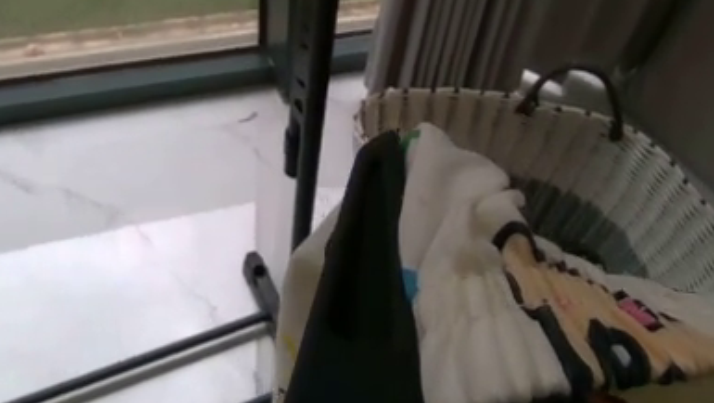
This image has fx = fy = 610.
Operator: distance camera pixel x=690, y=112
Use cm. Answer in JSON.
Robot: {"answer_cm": 159.0}
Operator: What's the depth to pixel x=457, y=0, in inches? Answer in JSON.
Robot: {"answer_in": 51.4}
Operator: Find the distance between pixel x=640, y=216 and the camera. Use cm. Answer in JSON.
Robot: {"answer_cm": 91.9}
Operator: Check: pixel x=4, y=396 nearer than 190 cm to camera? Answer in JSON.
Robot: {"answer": true}
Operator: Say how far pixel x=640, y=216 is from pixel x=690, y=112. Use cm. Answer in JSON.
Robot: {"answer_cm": 84.8}
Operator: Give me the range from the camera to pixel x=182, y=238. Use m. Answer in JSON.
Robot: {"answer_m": 1.174}
